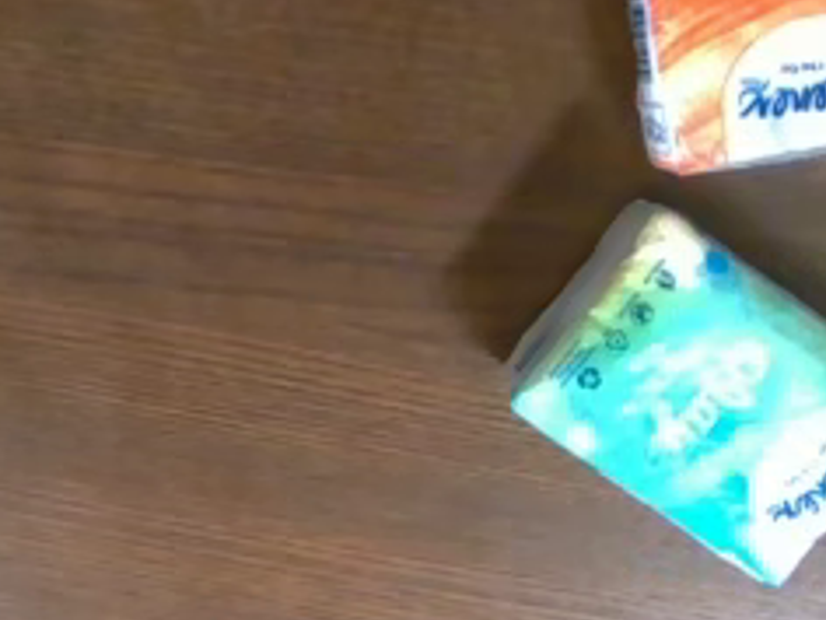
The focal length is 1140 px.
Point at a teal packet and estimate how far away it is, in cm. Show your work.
Location: (687, 380)
Edges: (641, 494), (784, 295)
Apparent span = √((784 - 641)² + (494 - 295)²) = 245 px
Actual span ≈ 5.1 cm
Distance = focal length × actual span / apparent span = 1140 × 5.1 / 245 = 23.7 cm
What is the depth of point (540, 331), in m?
0.256
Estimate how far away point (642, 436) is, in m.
0.241
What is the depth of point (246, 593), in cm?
28.7
